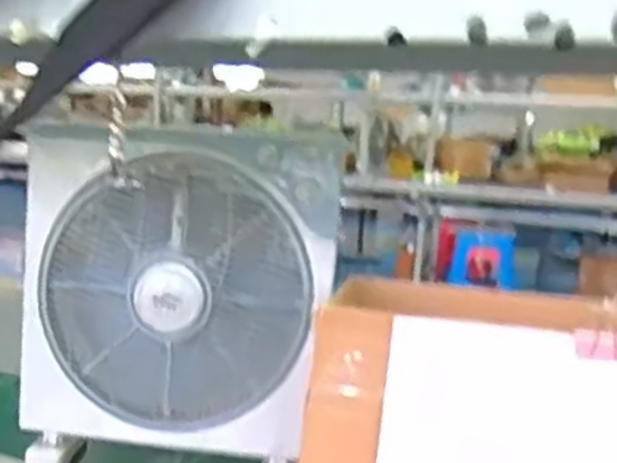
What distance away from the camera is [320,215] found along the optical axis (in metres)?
1.06

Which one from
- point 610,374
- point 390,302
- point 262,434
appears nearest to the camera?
point 610,374

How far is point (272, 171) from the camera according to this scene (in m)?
1.07

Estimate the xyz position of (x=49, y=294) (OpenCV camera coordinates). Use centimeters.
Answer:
(-31.7, 7.6, 107.2)

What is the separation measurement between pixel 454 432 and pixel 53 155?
56.3 cm

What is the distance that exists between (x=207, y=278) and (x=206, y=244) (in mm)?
40

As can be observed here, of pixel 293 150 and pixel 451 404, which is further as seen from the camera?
pixel 293 150

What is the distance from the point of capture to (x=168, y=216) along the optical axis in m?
1.07

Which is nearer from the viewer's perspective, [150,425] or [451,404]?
[451,404]

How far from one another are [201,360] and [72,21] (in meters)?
0.67

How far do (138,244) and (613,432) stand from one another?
543mm

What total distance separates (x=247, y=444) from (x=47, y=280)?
0.34 meters

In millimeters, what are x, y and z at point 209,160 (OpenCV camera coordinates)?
(-118, -82, 1068)

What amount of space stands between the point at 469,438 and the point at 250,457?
1.169 feet

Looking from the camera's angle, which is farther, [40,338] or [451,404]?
[40,338]

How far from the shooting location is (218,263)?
1.06 meters

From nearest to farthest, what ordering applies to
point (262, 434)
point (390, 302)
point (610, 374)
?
point (610, 374), point (390, 302), point (262, 434)

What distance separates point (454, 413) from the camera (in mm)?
898

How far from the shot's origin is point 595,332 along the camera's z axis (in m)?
0.87

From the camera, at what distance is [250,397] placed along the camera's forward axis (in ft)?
3.56

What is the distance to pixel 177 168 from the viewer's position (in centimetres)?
107.4

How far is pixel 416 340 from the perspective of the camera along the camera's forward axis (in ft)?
2.96

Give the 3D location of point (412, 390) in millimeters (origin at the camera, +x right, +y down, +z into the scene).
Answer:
(100, 157, 903)
